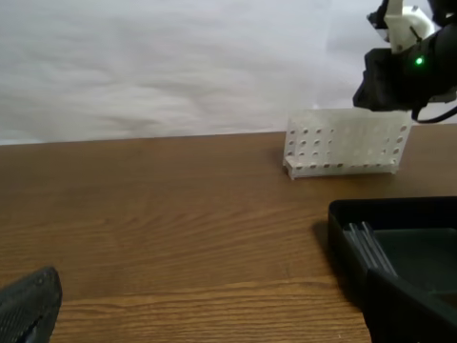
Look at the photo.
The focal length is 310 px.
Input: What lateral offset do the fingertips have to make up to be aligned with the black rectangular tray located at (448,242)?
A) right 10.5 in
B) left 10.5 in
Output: A
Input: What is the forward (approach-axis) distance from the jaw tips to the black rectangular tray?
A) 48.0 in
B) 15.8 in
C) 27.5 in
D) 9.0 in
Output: D
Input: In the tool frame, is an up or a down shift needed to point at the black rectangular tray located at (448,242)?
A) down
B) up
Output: A
